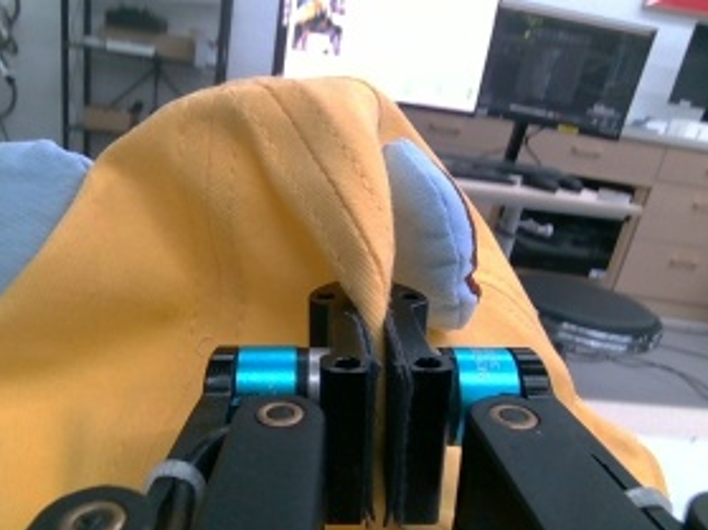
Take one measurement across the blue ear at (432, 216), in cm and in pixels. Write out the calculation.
True span ≈ 4.1 cm
Endpoints: (426, 153), (443, 327)
Span in the image = √((443 - 426)² + (327 - 153)²) = 175 px
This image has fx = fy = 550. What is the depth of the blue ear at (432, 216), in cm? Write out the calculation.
Distance from the camera = focal length · true span / span in the image = 550 · 4.1 / 175 = 12.9 cm
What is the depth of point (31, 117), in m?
2.74
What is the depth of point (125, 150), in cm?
13.5
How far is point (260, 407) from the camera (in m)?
0.07
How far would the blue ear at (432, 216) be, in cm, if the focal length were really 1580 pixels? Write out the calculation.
Distance from the camera = focal length · true span / span in the image = 1580 · 4.1 / 175 = 37.0 cm
